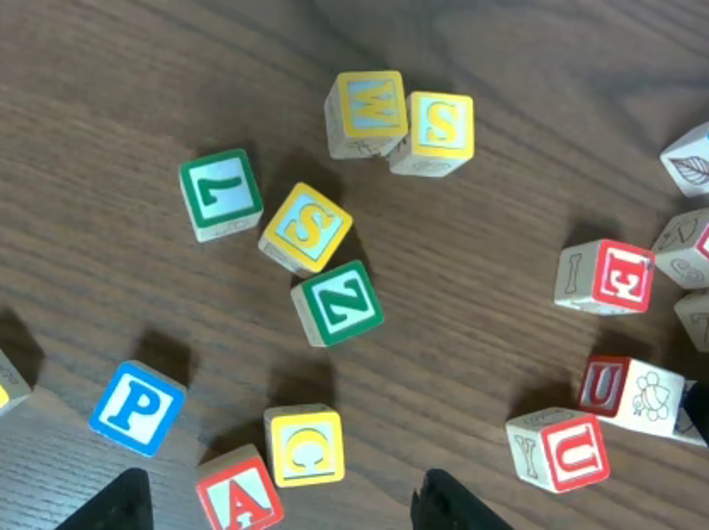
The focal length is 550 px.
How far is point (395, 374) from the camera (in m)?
0.272
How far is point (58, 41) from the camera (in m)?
0.261
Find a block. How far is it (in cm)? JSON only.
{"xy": [240, 498], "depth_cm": 22.8}
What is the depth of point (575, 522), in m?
0.280
